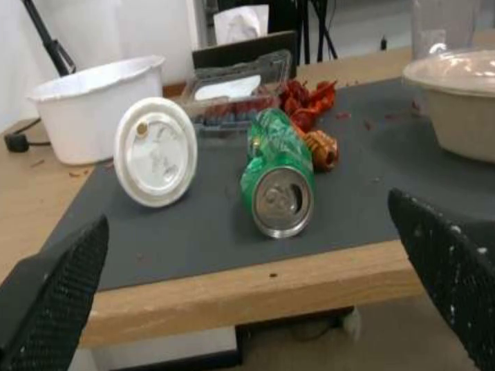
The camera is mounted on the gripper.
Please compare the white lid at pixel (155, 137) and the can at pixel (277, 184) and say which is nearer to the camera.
The can
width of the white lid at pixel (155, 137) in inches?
3.5in
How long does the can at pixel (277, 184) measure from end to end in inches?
5.1in
